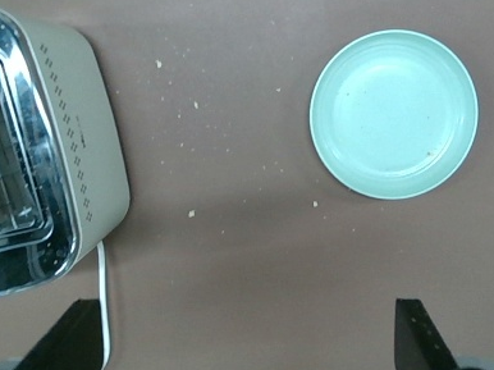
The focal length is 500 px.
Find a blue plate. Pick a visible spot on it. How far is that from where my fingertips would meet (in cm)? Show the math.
Where the fingertips would meet: at (250, 309), depth ≈ 16.4 cm
Blue plate: at (393, 110), depth ≈ 59.5 cm
Ahead = object depth - fingertip depth = 59.5 - 16.4 = 43.1 cm
Right of the fingertips ≈ 14.4 cm
Down from the fingertips ≈ -7.6 cm
Straight-line distance = √(ahead² + right² + down²) = √(43.1² + 14.4² + (-7.6)²) = 46.1 cm
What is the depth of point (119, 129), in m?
0.59
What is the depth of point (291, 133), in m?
0.60
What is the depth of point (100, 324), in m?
0.16
